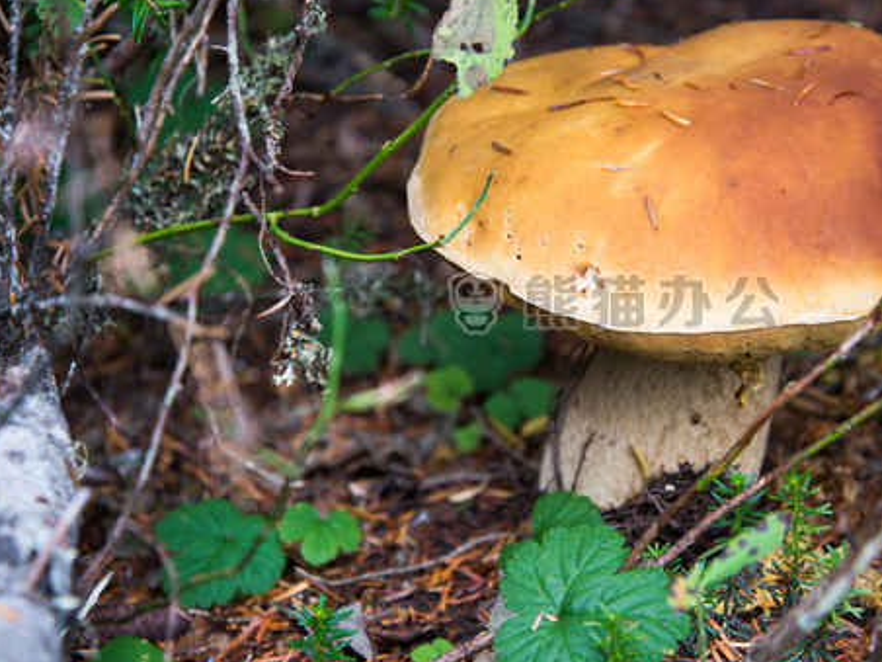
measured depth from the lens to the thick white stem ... 348mm
